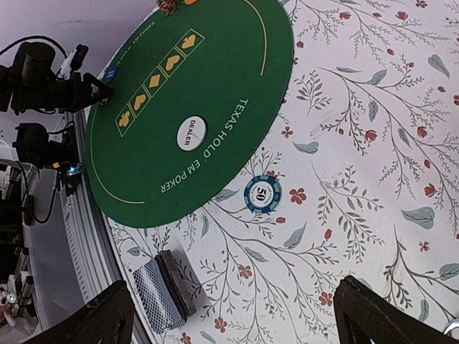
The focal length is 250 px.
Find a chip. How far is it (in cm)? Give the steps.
Location: (262, 193)
Edge pixels: (262, 175), (262, 213)
Span in the image = 213 - 175 = 38 px
Physical span ≈ 3.8 cm
Depth = focal length · physical span / span in the image = 250 · 3.8 / 38 = 25.0 cm
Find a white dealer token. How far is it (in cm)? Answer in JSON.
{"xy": [191, 132], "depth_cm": 31.3}
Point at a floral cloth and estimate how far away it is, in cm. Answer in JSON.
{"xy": [359, 148], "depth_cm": 21.0}
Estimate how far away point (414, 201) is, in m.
0.173
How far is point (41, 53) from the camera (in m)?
0.282
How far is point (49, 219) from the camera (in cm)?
53.9
